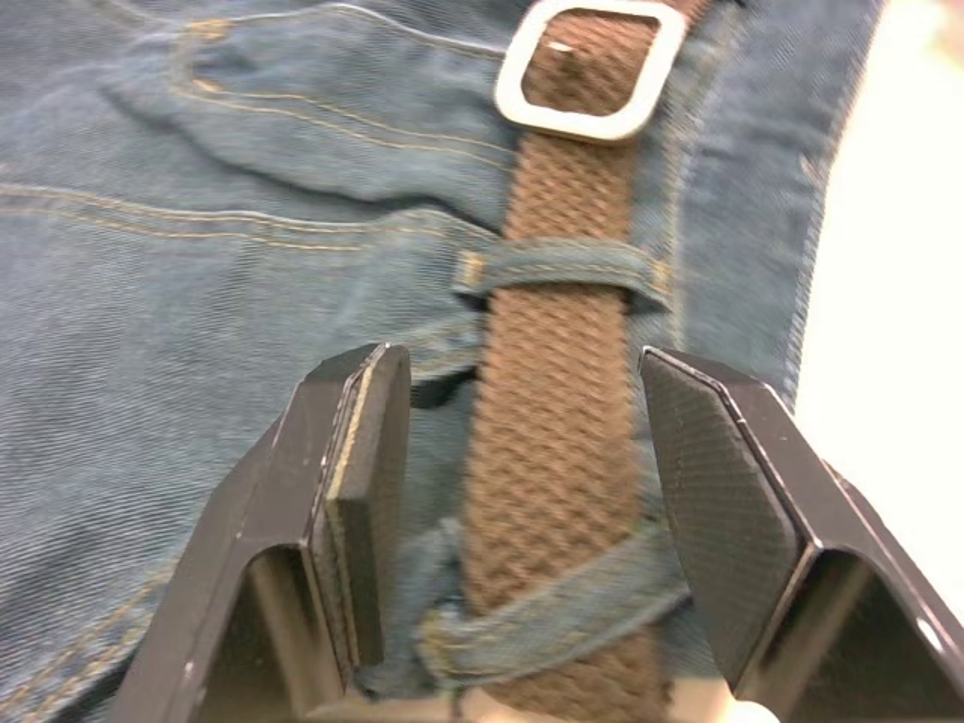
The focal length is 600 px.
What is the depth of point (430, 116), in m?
0.17
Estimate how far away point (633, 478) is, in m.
0.10
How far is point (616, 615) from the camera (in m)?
0.09
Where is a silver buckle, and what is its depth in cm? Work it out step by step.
Position in the image: (607, 128)
Endpoints: (509, 46), (665, 81)
Size in pixels = sqrt((665 - 509)^2 + (81 - 46)^2) = 160 px
Physical size: about 4.1 cm
Distance = focal length * physical size / size in pixels = 600 * 4.1 / 160 = 15.4 cm
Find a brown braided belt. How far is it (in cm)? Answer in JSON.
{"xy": [553, 473], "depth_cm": 10.0}
